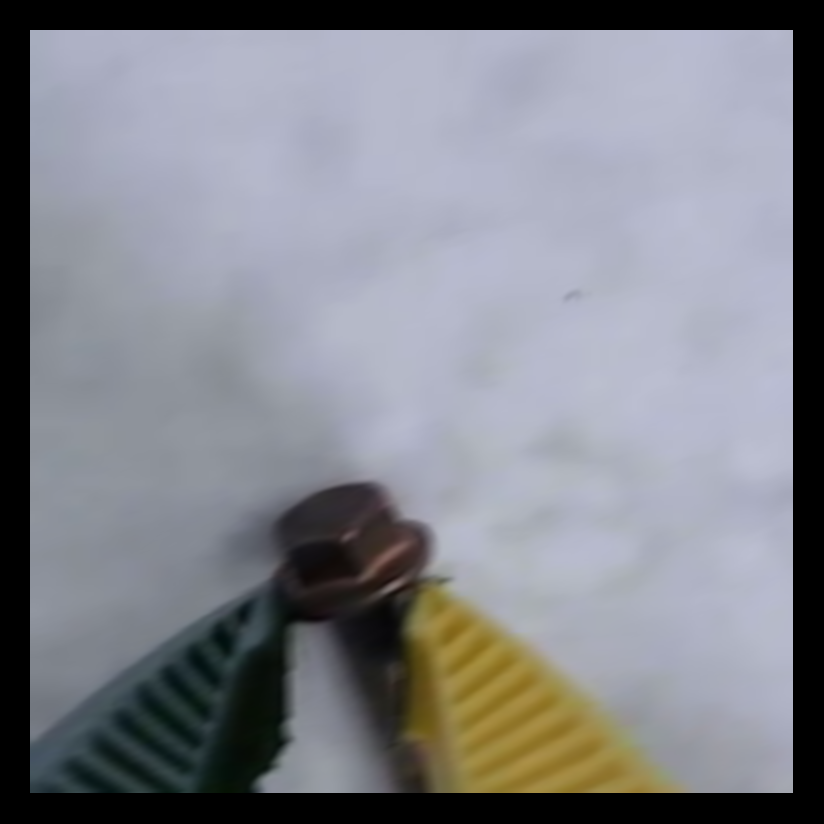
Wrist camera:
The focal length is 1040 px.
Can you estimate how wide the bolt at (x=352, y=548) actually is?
1.6 cm.

